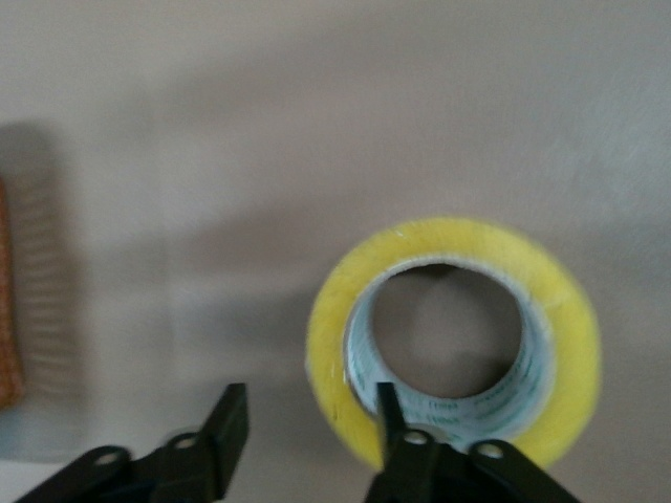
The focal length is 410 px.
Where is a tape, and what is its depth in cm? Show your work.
Position in the image: (539, 408)
Edge pixels: (307, 344), (597, 340)
Size in the image = sqrt((597 - 307)**2 + (344 - 340)**2) = 290 px
Real size ~ 11.4 cm
Depth = focal length * real size / size in the image = 410 * 11.4 / 290 = 16.1 cm
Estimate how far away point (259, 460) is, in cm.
23.5
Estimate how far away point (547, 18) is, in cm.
19.2
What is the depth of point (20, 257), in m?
0.295
